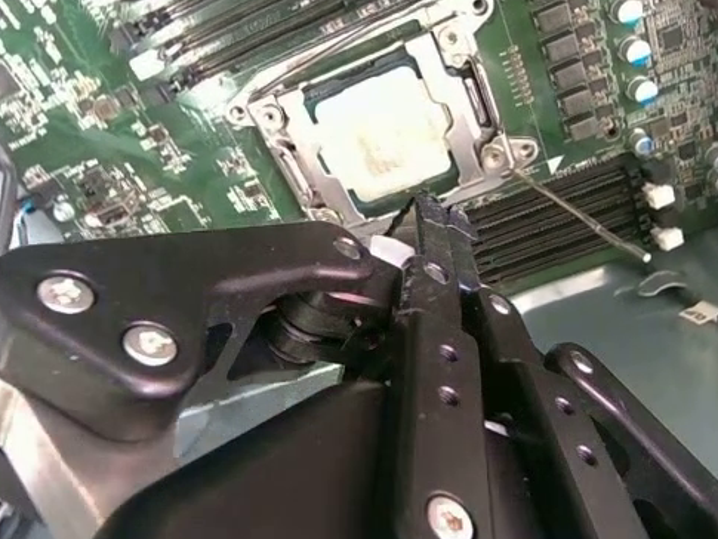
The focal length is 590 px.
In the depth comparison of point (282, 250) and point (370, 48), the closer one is point (282, 250).
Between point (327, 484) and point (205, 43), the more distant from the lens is point (205, 43).
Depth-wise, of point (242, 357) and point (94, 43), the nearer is point (242, 357).
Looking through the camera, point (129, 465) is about 6.8 cm away.
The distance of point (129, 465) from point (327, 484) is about 2.3 cm.
